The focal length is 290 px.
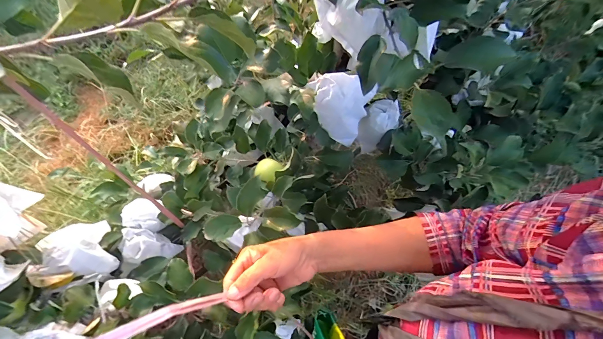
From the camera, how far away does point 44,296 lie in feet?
1.611

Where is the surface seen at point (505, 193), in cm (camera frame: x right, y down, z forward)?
(31.9, 3.7, 45.3)

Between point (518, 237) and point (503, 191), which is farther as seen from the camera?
point (503, 191)

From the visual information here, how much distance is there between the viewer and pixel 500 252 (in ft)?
1.013

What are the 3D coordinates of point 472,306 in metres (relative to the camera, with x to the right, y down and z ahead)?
(0.148, 0.118, 0.251)

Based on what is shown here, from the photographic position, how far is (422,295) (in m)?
0.302

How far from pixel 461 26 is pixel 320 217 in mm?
500

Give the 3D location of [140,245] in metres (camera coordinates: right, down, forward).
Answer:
(-0.339, 0.160, 0.612)

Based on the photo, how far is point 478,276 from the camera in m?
0.262

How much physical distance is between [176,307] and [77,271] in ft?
1.154

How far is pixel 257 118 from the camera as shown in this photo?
2.306 ft

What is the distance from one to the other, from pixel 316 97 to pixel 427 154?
25.4cm

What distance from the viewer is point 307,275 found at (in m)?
0.377

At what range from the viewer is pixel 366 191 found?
1213 mm

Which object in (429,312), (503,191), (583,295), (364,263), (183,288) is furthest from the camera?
(183,288)

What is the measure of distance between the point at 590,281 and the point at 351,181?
1018 mm

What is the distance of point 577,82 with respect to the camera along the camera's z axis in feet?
2.086

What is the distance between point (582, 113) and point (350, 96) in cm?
49.9

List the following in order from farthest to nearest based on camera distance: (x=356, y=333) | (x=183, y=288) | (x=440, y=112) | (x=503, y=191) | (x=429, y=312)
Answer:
1. (x=356, y=333)
2. (x=183, y=288)
3. (x=503, y=191)
4. (x=440, y=112)
5. (x=429, y=312)

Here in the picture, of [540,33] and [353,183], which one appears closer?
[540,33]

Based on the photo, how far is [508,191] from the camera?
0.454 metres

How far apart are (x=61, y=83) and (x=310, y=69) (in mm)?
1854

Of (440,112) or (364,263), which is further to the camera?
(364,263)
